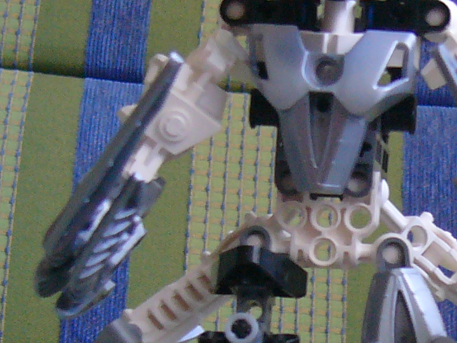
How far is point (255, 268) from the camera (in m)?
0.39
